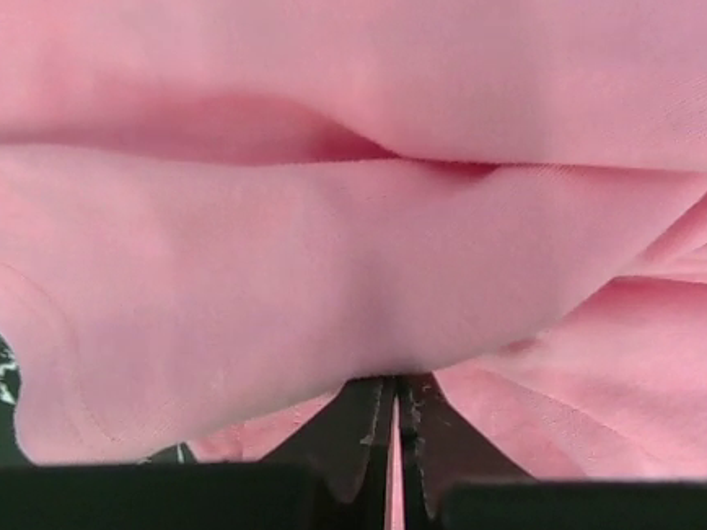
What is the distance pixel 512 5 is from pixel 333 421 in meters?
0.083

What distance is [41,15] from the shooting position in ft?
0.502

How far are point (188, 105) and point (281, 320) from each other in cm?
5.4

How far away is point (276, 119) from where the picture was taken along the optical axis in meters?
0.143

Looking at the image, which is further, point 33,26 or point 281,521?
point 33,26

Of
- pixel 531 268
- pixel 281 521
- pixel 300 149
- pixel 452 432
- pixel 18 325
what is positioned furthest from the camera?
pixel 18 325

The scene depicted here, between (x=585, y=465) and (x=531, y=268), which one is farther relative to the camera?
(x=585, y=465)

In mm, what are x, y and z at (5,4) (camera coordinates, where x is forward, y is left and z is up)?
(155, 80, 60)

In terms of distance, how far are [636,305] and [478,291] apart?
48 mm

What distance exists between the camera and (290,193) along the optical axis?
13.6 centimetres

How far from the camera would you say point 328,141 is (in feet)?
0.467

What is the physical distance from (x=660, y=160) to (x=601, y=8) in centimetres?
3.0

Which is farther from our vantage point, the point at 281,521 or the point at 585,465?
the point at 585,465

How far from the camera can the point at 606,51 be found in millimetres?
116

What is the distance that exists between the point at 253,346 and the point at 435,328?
0.135ft

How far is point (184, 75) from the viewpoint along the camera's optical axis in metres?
0.145

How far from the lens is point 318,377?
0.441 ft

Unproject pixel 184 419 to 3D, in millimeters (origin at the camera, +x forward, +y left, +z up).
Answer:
(151, 39, -36)

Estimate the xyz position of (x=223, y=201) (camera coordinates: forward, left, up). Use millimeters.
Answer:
(142, 28, 14)

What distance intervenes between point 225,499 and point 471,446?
0.060 m

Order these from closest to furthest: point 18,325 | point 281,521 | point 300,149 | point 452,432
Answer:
point 281,521 → point 452,432 → point 300,149 → point 18,325

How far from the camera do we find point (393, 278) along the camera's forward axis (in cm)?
12.7

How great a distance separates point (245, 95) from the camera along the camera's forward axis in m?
0.142
